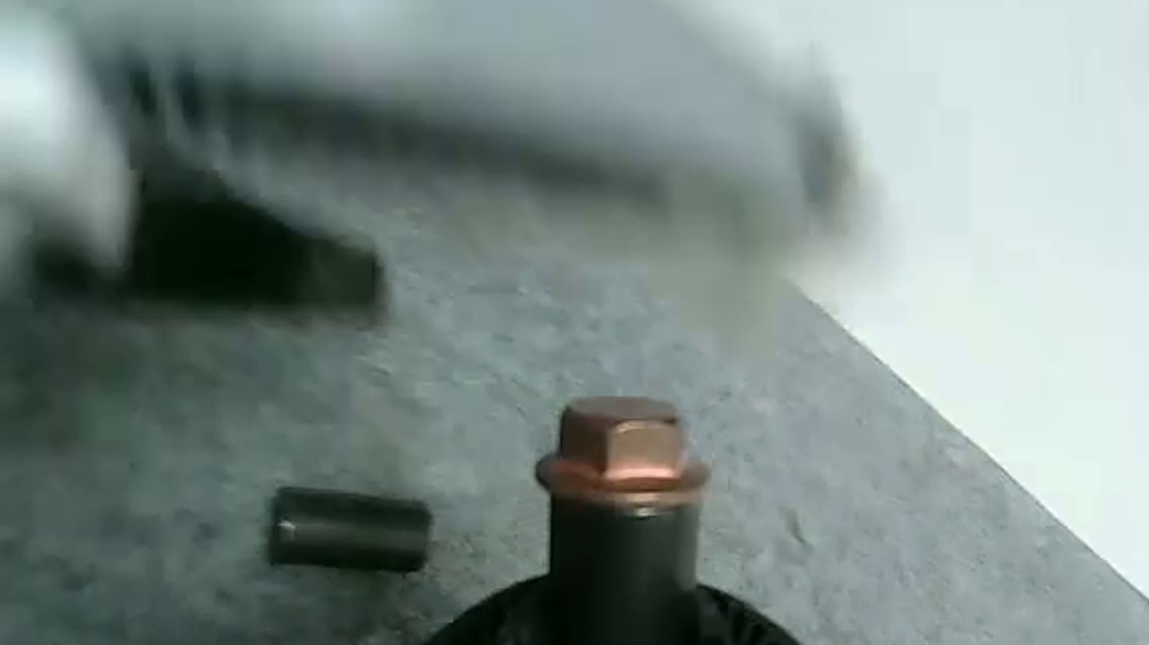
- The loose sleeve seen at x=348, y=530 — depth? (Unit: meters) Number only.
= 0.20
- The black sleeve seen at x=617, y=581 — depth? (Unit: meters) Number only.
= 0.11
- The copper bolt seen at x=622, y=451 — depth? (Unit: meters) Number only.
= 0.11
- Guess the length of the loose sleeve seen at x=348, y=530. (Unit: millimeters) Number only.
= 34
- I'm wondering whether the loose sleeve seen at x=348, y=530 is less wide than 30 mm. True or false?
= True
